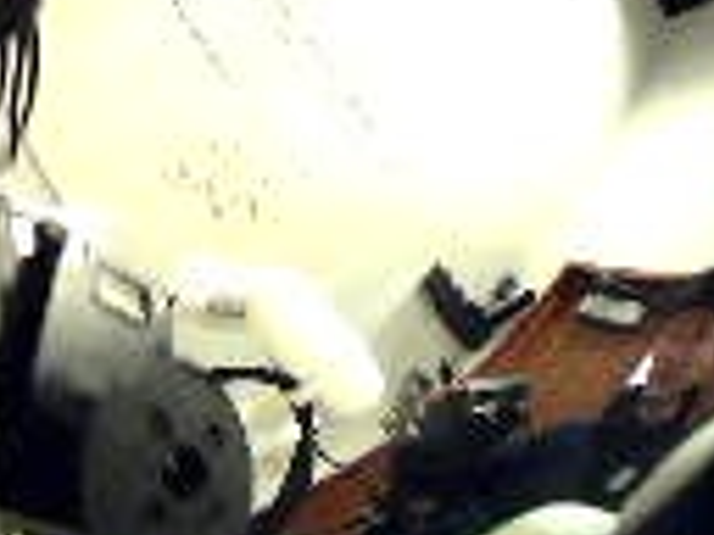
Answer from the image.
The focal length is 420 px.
The z-distance from the camera to the surface at (x=119, y=103) is 102.0 cm.
Depth comparison of the surface at (x=237, y=91) and the surface at (x=499, y=181): the farther is the surface at (x=499, y=181).
From the lens, the surface at (x=510, y=147) is about 162.0 cm away.
